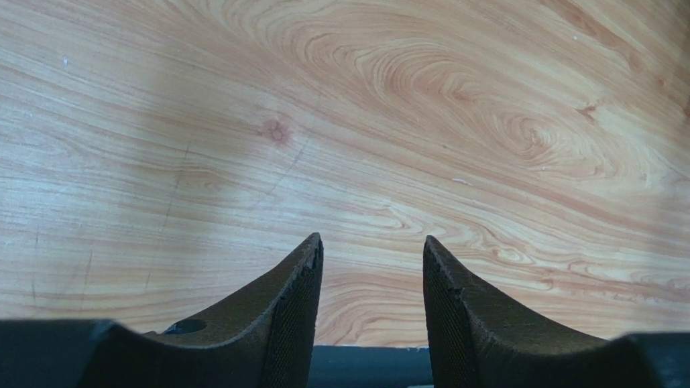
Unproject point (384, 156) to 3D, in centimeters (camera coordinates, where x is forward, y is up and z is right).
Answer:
(26.4, 2.3, 2.4)

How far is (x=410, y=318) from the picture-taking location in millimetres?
290

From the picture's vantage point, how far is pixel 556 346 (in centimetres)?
6.0

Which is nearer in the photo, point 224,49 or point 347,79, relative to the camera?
point 224,49

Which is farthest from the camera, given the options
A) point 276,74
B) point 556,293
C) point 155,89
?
point 556,293

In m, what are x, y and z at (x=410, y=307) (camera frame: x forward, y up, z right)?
(0.289, -0.076, 0.044)

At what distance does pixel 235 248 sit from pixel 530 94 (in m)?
0.234

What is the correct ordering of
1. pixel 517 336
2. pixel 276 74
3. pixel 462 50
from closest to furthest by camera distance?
pixel 517 336 < pixel 276 74 < pixel 462 50

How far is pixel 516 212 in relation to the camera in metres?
0.322

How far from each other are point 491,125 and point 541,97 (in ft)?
0.179

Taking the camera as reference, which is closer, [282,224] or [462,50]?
[282,224]

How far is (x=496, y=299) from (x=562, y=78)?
292mm

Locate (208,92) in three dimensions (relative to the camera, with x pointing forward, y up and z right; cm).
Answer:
(21.6, 5.0, -6.6)

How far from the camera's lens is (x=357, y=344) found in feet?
0.901

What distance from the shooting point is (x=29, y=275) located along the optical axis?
19.5 cm

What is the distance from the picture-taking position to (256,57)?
0.223 meters

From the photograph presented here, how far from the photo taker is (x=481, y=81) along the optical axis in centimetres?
29.0

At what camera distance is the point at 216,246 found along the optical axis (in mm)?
228

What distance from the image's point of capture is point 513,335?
70 millimetres

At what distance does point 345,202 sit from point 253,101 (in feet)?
0.251

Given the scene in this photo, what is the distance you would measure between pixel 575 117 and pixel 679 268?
0.252m

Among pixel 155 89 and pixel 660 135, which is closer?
pixel 155 89
